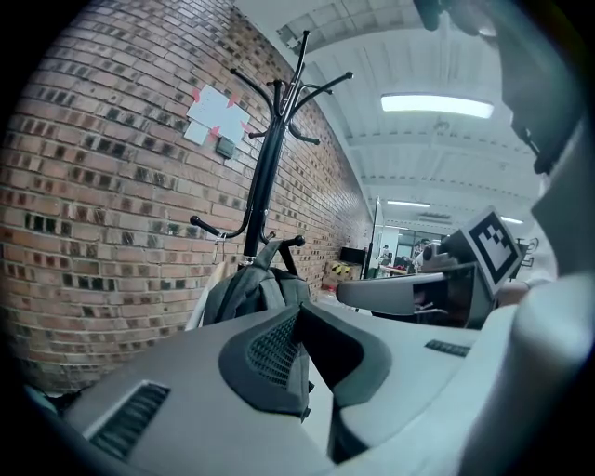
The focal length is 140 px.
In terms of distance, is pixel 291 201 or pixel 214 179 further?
pixel 291 201

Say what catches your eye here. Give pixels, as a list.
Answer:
- backpack [244,288]

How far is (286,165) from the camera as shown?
914 mm

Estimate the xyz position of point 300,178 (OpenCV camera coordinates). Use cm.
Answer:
(1.8, -48.0, 106.7)

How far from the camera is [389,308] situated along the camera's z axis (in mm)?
93

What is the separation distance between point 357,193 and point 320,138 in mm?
1678

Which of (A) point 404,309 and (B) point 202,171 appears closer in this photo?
(A) point 404,309

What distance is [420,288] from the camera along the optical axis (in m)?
0.088

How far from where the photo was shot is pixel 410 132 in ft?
4.621

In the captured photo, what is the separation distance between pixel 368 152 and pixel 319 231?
1.924 m

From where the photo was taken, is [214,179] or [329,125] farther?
[329,125]

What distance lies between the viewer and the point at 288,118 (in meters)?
0.312

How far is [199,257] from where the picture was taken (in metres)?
0.554

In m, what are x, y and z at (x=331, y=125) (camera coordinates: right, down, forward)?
(0.383, -1.309, 1.358)

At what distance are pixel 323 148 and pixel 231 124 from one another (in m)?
1.001

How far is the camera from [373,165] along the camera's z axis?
8.176 feet

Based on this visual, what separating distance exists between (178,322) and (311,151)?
149.8cm

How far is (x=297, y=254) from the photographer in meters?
1.215
